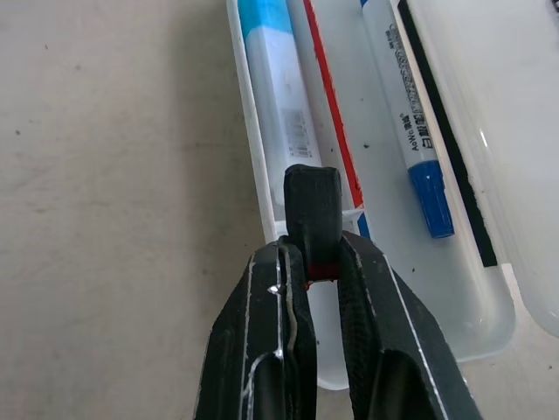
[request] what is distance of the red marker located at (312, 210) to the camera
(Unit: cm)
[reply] around 9.2 centimetres
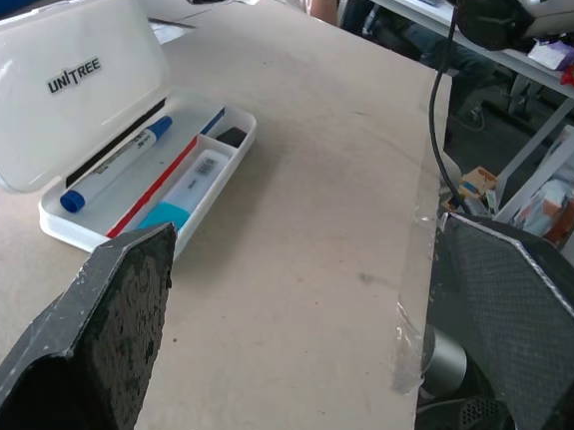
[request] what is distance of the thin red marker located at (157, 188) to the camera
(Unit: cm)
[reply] around 27.5 centimetres
